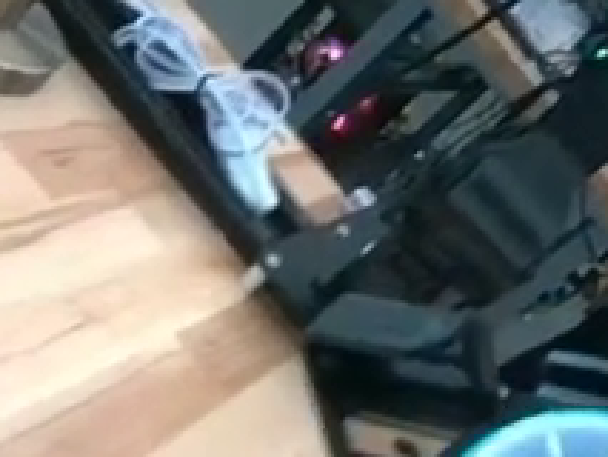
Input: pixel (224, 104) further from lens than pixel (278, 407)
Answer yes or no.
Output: yes
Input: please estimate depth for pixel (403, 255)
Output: As far as I can tell, pixel (403, 255) is 557mm from the camera.
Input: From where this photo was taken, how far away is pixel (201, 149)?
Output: The camera sees pixel (201, 149) at a depth of 605mm.
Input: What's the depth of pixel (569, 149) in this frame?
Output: The depth of pixel (569, 149) is 512mm.
